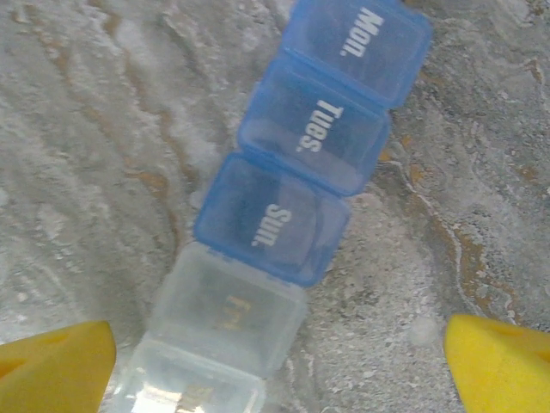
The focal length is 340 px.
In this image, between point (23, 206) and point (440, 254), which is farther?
point (440, 254)

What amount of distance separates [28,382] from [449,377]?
5.50 inches

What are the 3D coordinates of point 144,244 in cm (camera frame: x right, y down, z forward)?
(-4.3, 1.3, 11.1)

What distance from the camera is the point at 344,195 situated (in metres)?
0.098

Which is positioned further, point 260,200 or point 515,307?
point 515,307

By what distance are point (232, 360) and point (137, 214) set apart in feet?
0.181

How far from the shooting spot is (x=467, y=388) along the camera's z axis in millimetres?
85

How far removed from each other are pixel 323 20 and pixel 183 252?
8.1cm

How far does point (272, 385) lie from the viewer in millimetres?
121

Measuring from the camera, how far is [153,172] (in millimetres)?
109

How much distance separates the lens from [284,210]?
0.094 metres

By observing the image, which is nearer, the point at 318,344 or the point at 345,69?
the point at 345,69

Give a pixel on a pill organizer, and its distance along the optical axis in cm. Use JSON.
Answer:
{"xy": [292, 198], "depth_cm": 9.4}

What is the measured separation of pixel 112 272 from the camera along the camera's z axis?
110 millimetres

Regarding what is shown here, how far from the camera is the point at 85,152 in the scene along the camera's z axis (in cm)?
10.5

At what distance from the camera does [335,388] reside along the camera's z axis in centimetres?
12.6

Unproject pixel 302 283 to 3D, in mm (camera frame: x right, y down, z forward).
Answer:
(8, 23, 99)

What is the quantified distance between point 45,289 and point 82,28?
3.26 inches
